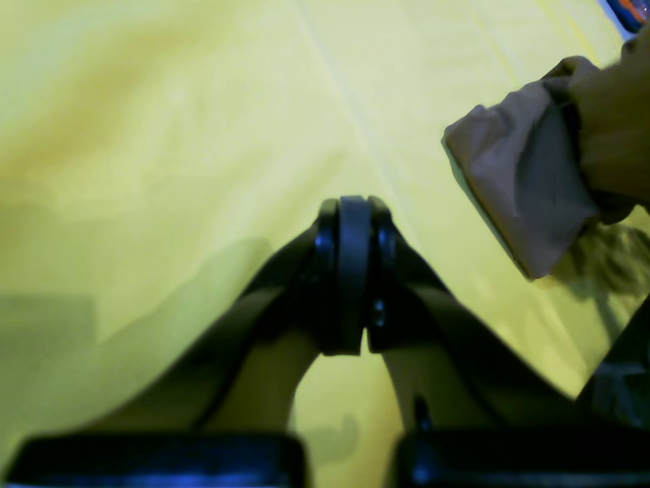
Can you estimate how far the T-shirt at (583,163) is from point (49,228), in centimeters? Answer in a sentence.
I get 32.3 cm.
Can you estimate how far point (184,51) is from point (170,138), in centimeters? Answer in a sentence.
I get 5.3 cm.
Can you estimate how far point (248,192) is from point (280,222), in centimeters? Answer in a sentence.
I get 2.1 cm.
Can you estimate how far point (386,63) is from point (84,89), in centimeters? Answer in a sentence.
I get 18.7 cm.
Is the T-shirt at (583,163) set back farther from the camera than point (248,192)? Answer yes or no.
Yes
